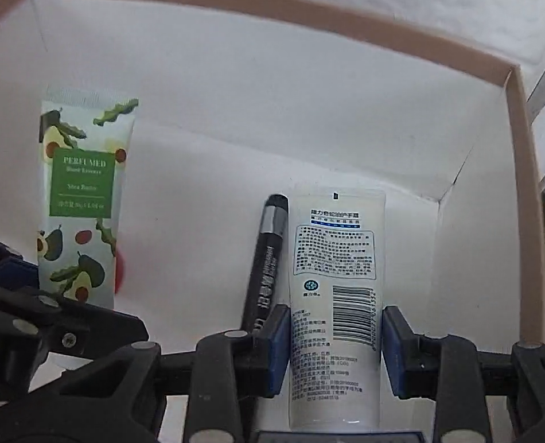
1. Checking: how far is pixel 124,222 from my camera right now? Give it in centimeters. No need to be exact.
26
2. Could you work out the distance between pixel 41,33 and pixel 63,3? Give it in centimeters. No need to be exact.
4
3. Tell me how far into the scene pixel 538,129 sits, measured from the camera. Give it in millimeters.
254
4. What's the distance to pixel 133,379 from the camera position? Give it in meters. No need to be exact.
0.07
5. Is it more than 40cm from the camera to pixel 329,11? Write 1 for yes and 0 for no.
0
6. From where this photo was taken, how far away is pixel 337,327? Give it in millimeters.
129
